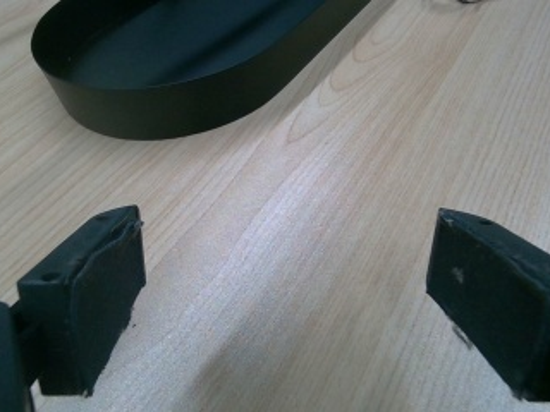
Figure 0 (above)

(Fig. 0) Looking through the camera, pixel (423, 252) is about 13.9 cm away.
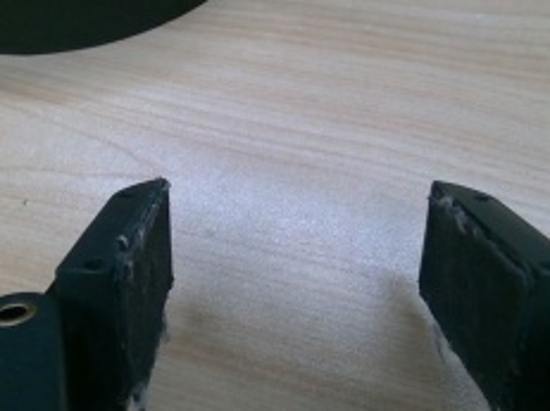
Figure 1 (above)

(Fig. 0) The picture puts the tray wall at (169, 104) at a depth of 17.2 cm.
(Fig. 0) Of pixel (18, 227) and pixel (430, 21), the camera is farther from pixel (430, 21).
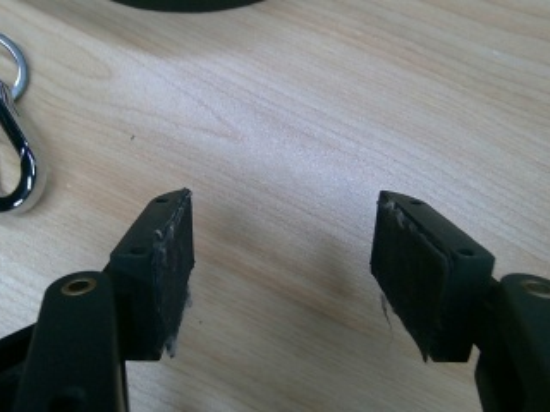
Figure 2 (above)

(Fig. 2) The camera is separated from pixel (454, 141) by 13.3 cm.
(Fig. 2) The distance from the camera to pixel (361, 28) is 14.0 cm.
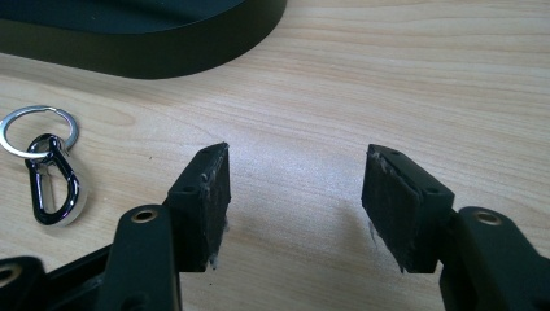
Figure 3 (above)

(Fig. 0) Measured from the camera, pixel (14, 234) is 15.5 cm away.
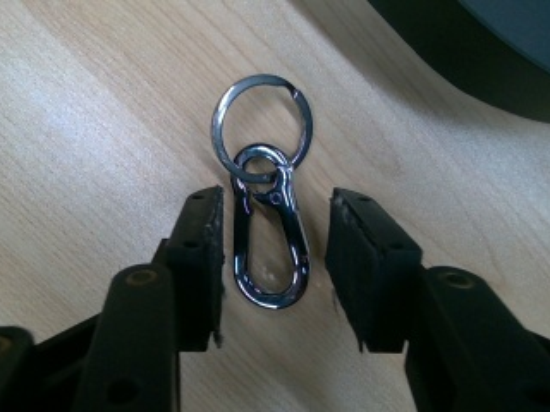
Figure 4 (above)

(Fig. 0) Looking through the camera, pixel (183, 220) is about 15.5 cm away.
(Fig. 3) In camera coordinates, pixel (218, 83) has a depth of 15.2 cm.
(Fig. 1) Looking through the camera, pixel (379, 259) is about 11.8 cm away.
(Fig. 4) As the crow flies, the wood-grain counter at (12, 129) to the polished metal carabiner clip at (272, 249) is 9.0 cm.
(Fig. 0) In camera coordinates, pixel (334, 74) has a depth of 21.0 cm.
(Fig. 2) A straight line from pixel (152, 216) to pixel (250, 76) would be 7.3 cm long.
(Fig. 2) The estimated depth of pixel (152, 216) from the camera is 8.0 cm.
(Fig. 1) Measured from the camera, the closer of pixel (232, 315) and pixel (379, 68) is pixel (232, 315).
